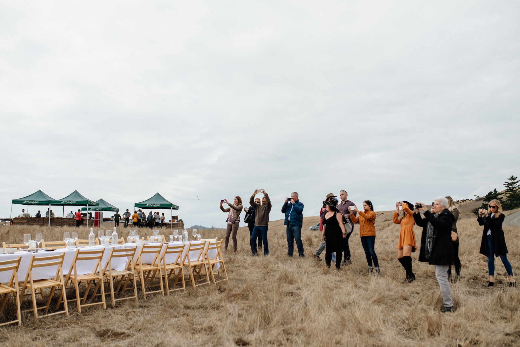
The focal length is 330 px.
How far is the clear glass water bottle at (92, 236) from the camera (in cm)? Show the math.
Opposite edges: (91, 228), (91, 246)
Real size: about 33.2 cm
Apparent size = 246 - 228 = 18 px
Depth = focal length * real size / apparent size = 330 * 33.2 / 18 = 608.7 cm
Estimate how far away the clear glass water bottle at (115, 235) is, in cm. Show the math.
Opposite edges: (114, 226), (114, 245)
Real size: about 34.6 cm
Apparent size = 245 - 226 = 19 px
Depth = focal length * real size / apparent size = 330 * 34.6 / 19 = 600.9 cm
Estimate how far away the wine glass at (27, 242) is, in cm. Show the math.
Opposite edges: (28, 233), (26, 248)
Real size: about 25.0 cm
Apparent size = sqrt((28 - 26)^2 + (248 - 233)^2) = 15 px
Depth = focal length * real size / apparent size = 330 * 25.0 / 15 = 550.0 cm
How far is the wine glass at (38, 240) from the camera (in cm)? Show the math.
Opposite edges: (39, 233), (37, 248)
Real size: about 26.1 cm
Apparent size = sqrt((39 - 37)^2 + (248 - 233)^2) = 15 px
Depth = focal length * real size / apparent size = 330 * 26.1 / 15 = 574.2 cm
